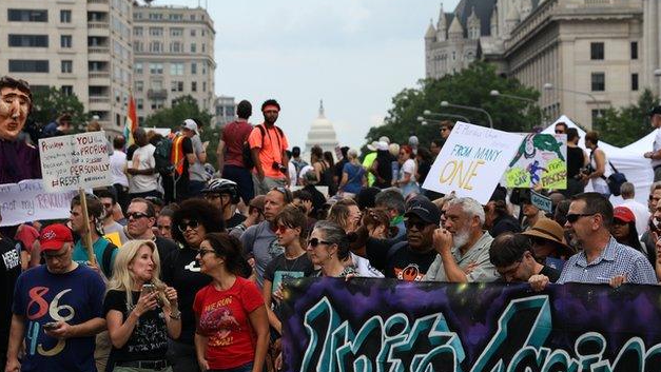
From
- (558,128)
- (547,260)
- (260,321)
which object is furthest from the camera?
(558,128)

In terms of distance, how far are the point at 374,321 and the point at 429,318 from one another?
1.28ft

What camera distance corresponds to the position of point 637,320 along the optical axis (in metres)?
8.09

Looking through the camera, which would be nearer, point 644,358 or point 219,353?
point 644,358

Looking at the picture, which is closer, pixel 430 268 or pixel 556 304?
pixel 556 304

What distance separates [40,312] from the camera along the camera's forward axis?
31.4 ft

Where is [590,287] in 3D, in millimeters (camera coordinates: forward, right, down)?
(8304, 1513, 589)

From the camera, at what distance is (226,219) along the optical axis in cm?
1389

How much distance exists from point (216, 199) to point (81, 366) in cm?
395

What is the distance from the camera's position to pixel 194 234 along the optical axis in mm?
10414

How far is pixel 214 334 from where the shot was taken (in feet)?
31.7

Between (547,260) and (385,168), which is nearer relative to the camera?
(547,260)

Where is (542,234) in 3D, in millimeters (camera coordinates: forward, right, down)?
(9823, 1455, 333)

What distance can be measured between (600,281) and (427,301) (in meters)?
1.07

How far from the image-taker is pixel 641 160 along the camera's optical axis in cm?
2519

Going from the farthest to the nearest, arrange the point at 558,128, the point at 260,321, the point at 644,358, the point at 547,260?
1. the point at 558,128
2. the point at 547,260
3. the point at 260,321
4. the point at 644,358

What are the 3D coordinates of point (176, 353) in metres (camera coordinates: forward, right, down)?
(10.32, -1.10, 1.20)

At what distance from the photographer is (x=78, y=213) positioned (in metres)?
11.8

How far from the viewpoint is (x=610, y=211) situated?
9.09m

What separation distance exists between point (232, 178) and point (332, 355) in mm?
9717

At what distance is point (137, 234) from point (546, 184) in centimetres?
765

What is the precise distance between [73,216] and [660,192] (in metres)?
5.60

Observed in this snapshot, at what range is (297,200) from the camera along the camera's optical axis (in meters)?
13.8
